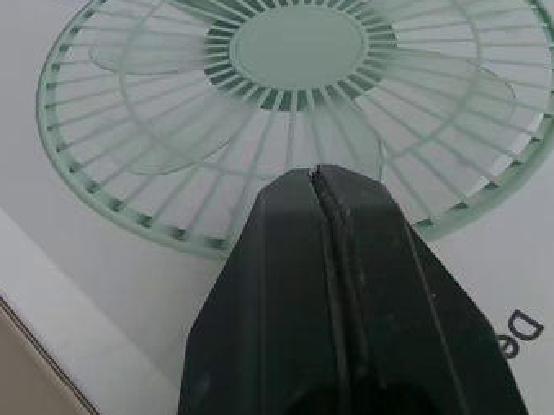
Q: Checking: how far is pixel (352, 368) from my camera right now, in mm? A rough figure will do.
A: ~62 millimeters.
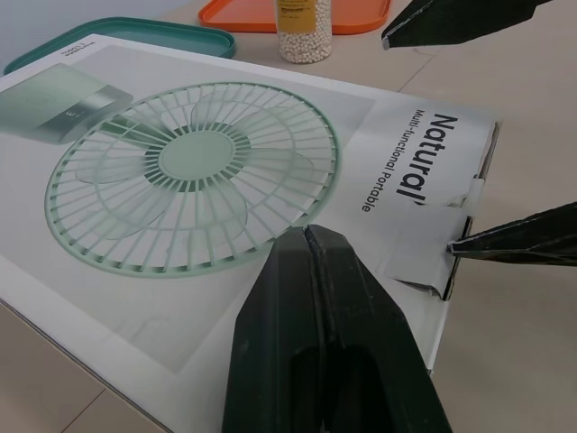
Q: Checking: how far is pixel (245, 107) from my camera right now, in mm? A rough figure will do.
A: ~157 millimeters.
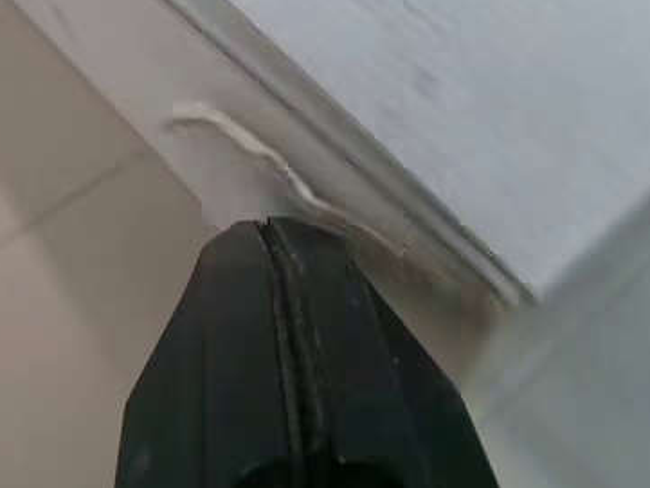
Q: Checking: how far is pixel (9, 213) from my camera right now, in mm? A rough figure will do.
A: ~179 millimeters.
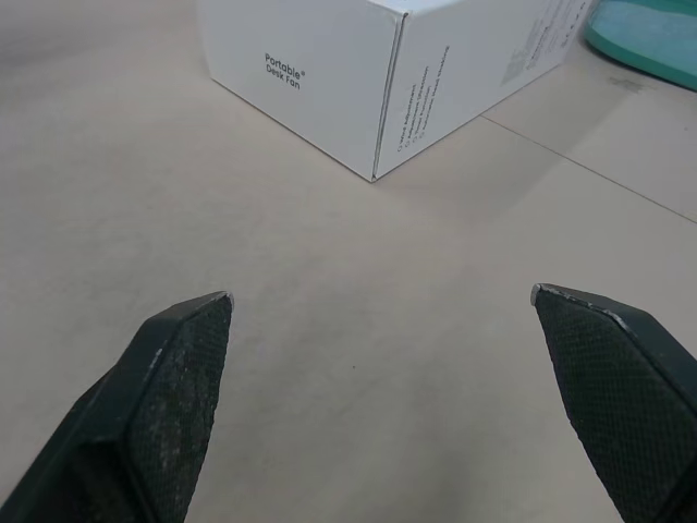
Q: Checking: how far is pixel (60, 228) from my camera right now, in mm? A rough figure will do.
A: ~186 millimeters.
